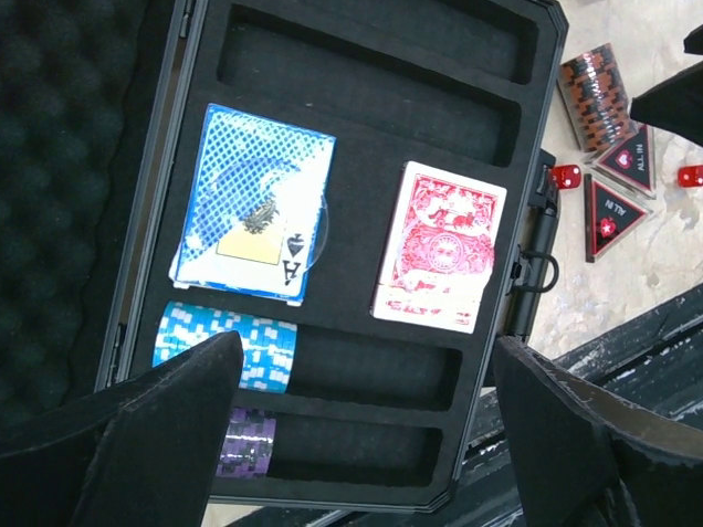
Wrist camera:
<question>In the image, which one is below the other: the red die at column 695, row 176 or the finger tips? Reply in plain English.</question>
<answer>The finger tips appear below the red die at column 695, row 176 in the image.</answer>
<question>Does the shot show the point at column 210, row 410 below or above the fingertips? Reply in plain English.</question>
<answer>The point at column 210, row 410 appears below the fingertips in the shot.</answer>
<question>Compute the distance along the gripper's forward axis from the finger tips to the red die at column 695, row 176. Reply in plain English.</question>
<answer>Something like 9.1 inches.</answer>
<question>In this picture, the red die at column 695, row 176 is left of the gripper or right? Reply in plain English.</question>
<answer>Right, I think.</answer>
